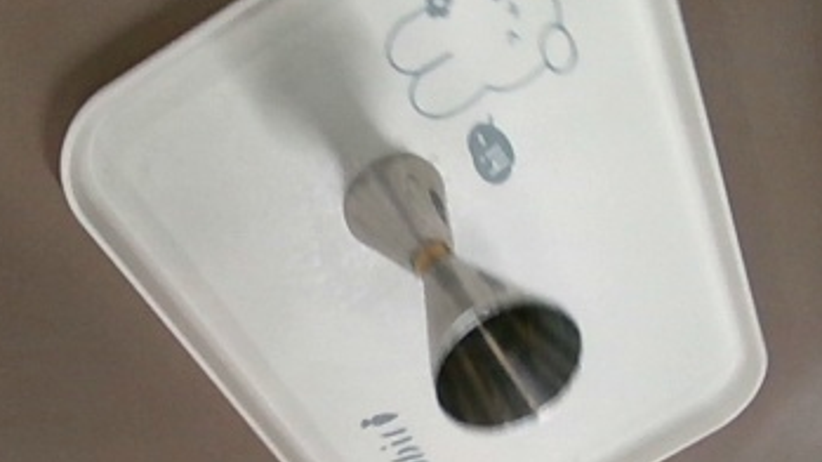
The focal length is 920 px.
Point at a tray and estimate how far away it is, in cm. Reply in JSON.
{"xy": [203, 152], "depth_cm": 32.3}
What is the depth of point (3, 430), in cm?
37.7
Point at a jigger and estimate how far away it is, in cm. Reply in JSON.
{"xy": [455, 279], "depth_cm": 28.6}
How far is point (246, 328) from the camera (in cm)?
37.2
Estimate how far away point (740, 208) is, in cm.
40.0
